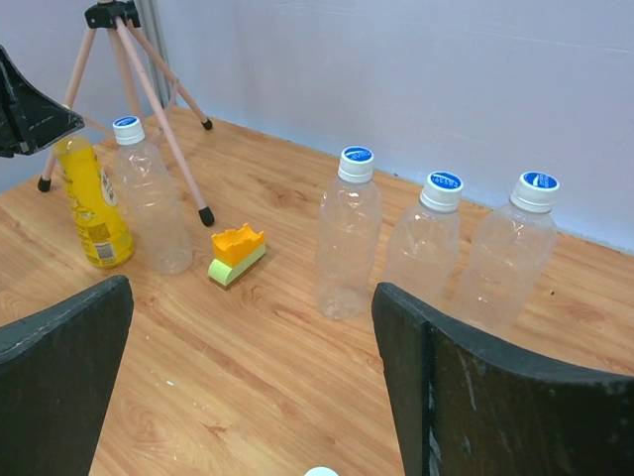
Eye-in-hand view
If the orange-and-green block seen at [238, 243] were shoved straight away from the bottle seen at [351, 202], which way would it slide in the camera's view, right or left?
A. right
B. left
B. left

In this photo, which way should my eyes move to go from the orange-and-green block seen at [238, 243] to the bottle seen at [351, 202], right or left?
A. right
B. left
A. right

